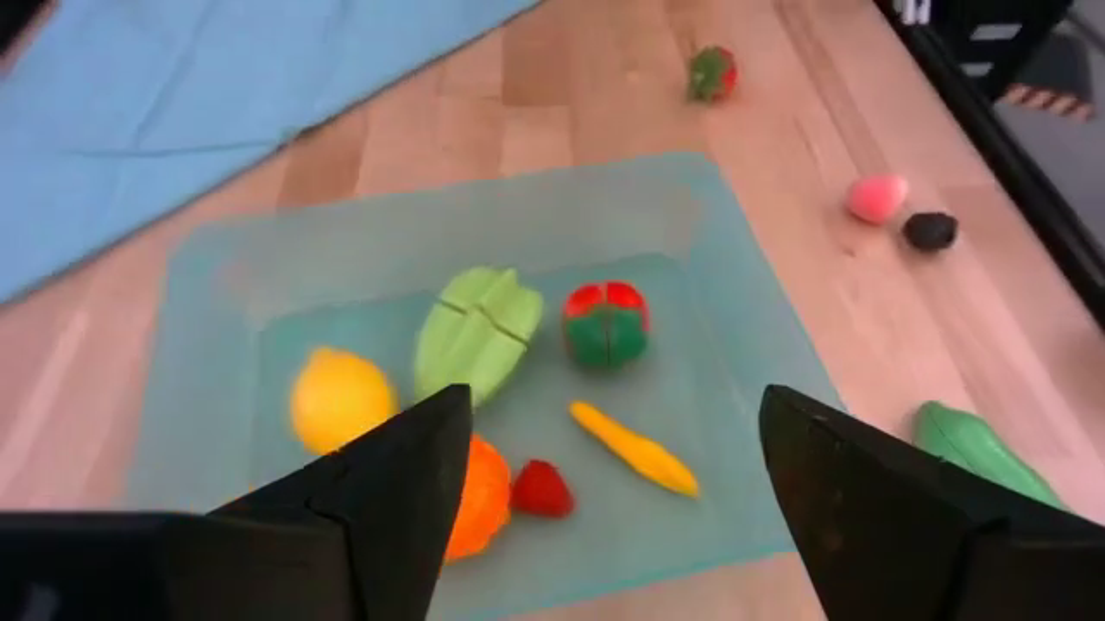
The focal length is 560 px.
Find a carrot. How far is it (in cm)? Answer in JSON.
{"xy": [634, 449], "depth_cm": 25.0}
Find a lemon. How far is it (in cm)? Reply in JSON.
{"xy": [340, 397], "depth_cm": 22.7}
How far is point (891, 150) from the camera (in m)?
0.38
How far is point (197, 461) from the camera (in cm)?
22.5
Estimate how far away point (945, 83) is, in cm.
42.2
